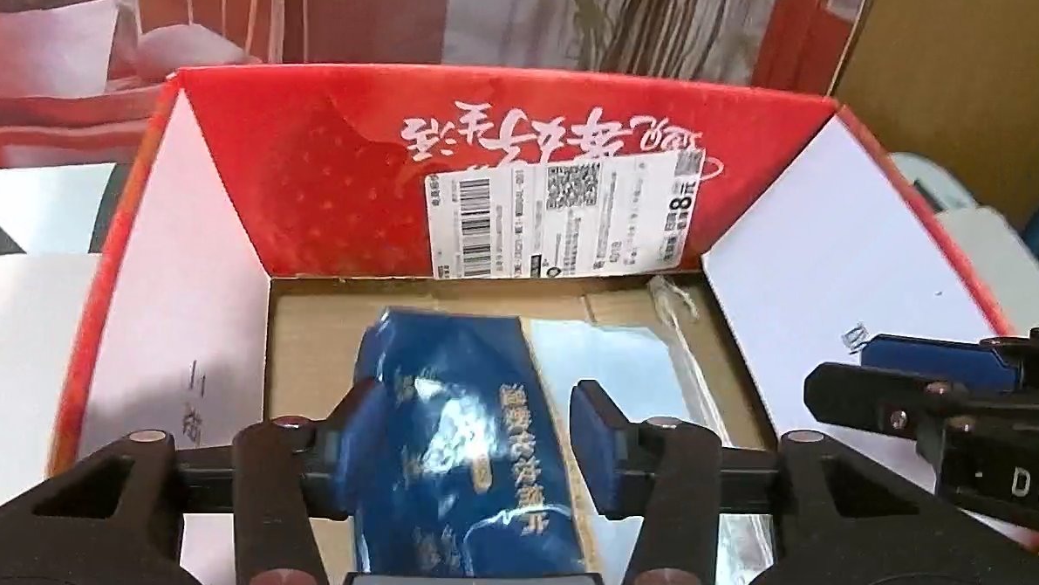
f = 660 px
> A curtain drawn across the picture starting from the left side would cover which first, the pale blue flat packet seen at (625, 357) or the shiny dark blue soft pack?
the shiny dark blue soft pack
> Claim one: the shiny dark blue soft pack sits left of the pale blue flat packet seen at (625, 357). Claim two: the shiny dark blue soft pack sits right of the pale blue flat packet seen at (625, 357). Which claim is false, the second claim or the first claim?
the second claim
